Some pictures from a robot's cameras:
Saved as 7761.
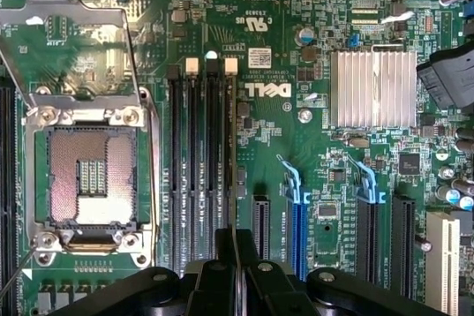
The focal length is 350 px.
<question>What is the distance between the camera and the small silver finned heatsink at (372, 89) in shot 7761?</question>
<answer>About 0.190 meters.</answer>
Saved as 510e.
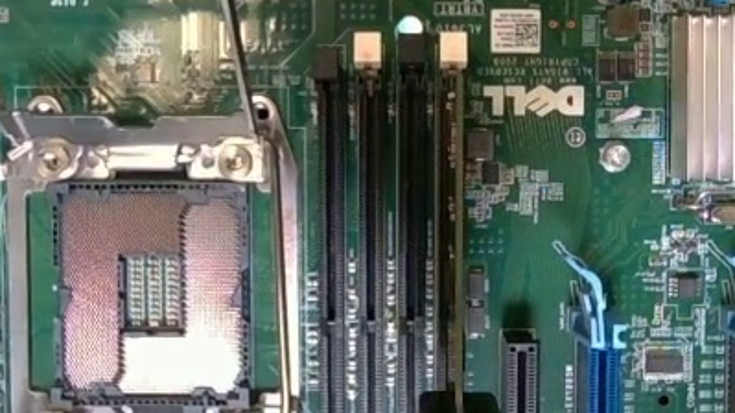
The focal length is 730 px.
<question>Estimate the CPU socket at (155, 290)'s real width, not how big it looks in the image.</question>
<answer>About 0.049 meters.</answer>
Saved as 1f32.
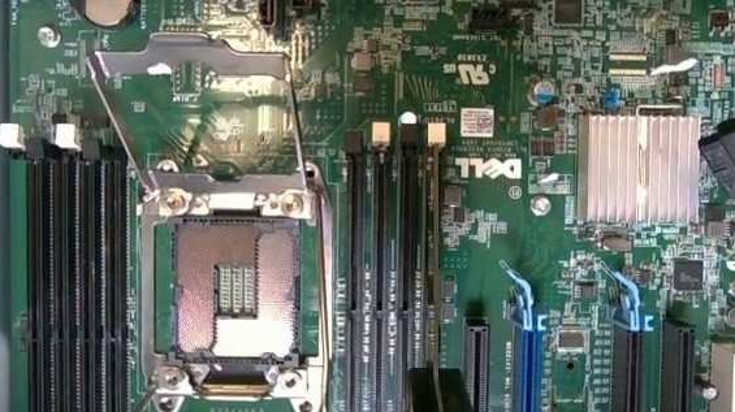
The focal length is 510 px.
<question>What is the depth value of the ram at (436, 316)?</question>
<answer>About 0.202 meters.</answer>
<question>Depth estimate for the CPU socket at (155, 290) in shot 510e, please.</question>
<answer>About 0.191 meters.</answer>
